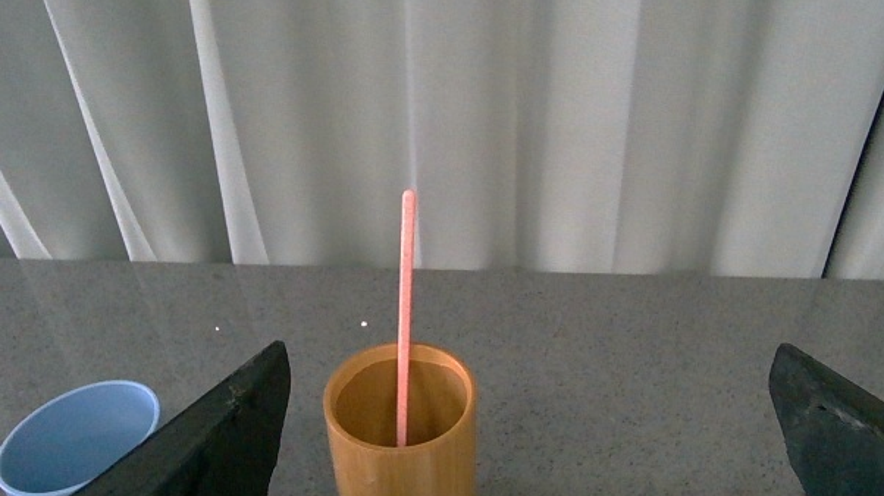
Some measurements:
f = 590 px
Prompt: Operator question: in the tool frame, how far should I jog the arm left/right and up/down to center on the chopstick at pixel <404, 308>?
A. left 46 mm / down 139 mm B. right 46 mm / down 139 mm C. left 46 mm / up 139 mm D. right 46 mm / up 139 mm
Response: A

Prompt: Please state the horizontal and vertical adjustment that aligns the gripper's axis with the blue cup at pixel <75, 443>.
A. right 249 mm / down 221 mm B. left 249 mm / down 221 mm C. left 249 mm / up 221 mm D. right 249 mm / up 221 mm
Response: B

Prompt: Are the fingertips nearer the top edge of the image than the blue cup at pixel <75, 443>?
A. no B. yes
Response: B

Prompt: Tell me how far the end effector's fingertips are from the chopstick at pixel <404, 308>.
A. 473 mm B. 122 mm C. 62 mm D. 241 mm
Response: D

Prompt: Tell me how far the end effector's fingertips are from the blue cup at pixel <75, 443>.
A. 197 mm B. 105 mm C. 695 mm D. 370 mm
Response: D

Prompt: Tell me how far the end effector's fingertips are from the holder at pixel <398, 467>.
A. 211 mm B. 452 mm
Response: A

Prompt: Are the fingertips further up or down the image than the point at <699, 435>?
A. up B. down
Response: A

